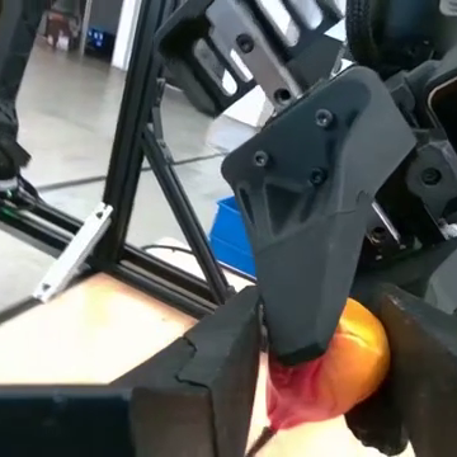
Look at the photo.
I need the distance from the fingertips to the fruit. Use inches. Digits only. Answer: 0.9
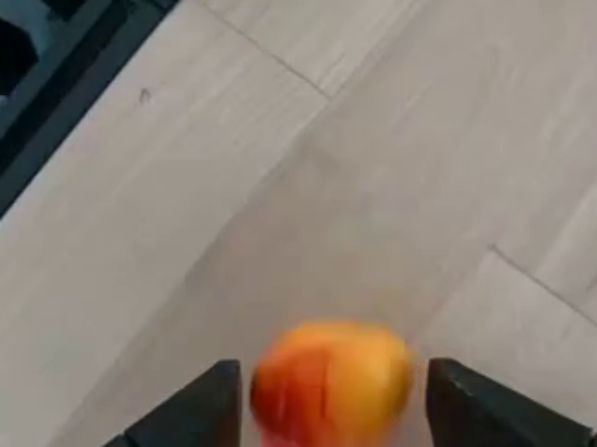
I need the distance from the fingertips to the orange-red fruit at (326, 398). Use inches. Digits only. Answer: 0.4
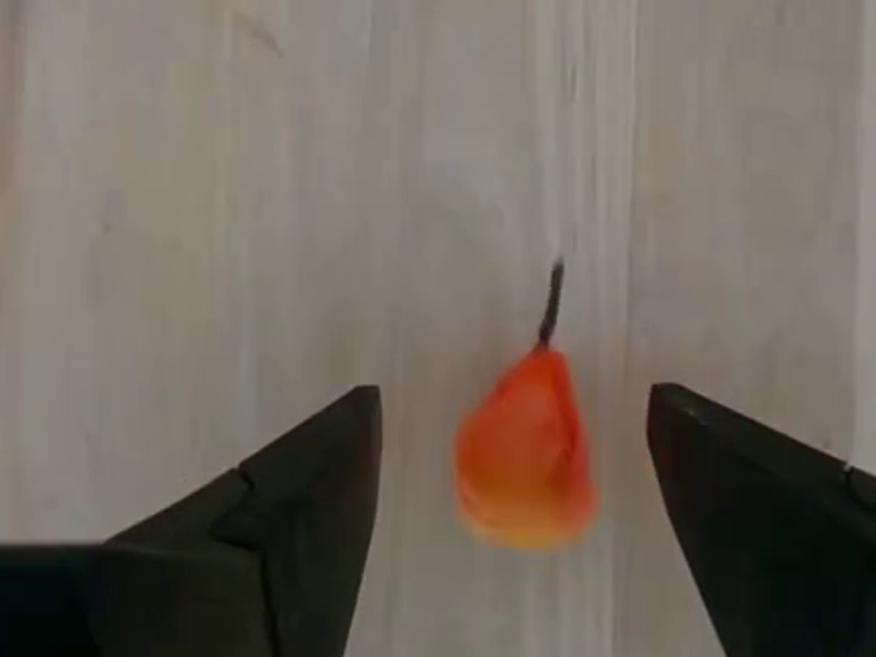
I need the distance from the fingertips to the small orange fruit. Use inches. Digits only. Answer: 0.5
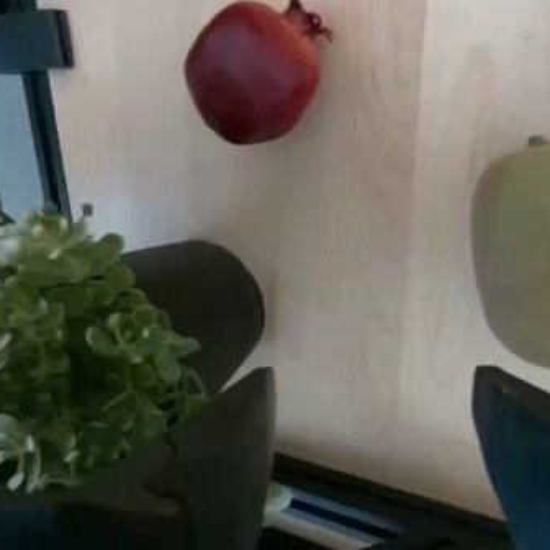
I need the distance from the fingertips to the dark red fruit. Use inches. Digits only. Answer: 4.7
